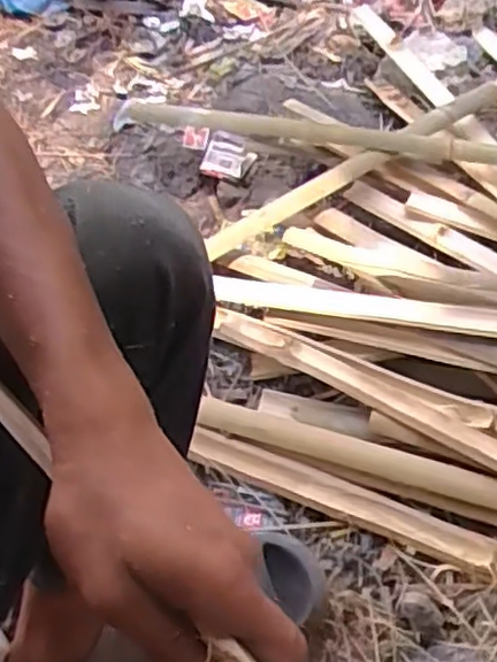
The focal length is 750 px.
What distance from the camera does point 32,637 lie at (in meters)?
0.660

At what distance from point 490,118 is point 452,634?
0.810 metres

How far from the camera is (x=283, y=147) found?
1.091 meters

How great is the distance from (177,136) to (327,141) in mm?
236

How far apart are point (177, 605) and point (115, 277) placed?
22.0 centimetres

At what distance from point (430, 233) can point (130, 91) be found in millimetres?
543

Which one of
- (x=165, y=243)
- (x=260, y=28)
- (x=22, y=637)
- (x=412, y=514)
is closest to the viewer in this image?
(x=165, y=243)

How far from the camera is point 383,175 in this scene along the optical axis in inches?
41.82

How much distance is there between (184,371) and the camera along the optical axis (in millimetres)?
483

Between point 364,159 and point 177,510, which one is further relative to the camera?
point 364,159

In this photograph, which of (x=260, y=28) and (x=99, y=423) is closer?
(x=99, y=423)

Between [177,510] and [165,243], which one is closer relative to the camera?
[177,510]

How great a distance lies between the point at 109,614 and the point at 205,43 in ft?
3.833

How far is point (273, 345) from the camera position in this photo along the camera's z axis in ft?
2.985

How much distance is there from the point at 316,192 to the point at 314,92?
11.88 inches

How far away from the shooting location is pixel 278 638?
0.992 feet

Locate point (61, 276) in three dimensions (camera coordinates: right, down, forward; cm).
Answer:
(-9.2, -2.7, 37.1)

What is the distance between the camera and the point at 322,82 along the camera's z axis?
128.4 cm

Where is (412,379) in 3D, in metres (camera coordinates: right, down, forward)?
(0.196, 0.059, 0.887)

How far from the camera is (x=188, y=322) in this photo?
18.30 inches

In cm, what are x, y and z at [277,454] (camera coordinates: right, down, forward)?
(3.4, 14.3, 85.6)

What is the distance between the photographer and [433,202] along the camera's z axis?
1030 mm

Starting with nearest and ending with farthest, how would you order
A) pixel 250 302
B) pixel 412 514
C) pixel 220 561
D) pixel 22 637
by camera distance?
pixel 220 561
pixel 22 637
pixel 412 514
pixel 250 302
